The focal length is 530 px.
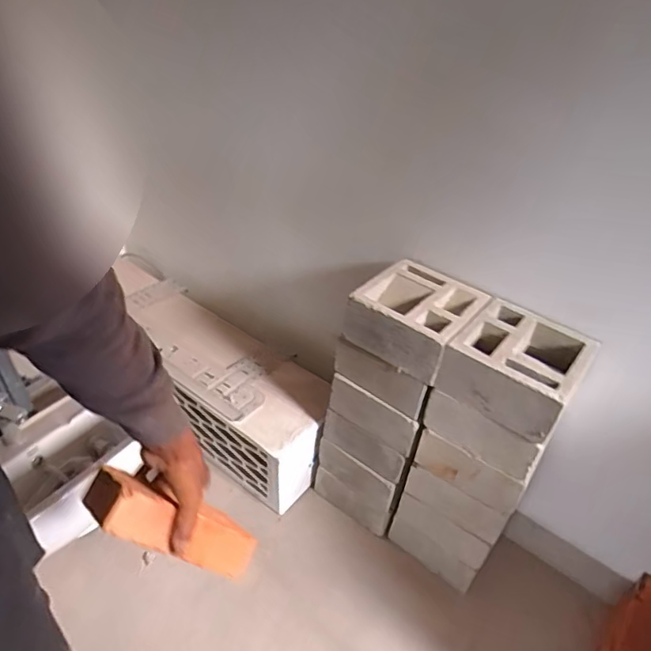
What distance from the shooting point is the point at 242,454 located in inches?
46.32

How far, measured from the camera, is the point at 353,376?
101.8cm

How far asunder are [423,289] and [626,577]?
2.361ft

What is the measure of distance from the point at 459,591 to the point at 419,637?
12.8cm

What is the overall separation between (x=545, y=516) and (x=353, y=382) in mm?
549

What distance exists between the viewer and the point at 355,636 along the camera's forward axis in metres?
1.030

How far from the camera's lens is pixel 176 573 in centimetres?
109.2

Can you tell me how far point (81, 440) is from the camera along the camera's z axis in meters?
1.170

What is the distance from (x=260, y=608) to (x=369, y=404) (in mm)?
467

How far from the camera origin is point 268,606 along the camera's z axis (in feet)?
3.450

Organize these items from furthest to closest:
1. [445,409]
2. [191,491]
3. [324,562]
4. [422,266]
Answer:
1. [324,562]
2. [422,266]
3. [445,409]
4. [191,491]

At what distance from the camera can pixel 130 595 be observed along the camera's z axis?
105.1cm

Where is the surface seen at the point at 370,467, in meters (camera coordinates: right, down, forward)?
(0.094, 0.298, 1.097)

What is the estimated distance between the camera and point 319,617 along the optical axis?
41.17 inches

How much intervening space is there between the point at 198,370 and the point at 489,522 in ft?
2.320

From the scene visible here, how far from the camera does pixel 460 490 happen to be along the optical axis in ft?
3.206

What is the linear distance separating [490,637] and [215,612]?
548 mm

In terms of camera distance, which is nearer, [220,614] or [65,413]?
[220,614]

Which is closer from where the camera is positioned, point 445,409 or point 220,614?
point 445,409

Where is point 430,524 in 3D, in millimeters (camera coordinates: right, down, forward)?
(214, 406, 1073)

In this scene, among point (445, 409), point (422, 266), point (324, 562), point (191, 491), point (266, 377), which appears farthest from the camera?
point (266, 377)

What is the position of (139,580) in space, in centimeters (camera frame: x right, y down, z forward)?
(-38.2, 52.6, 107.4)
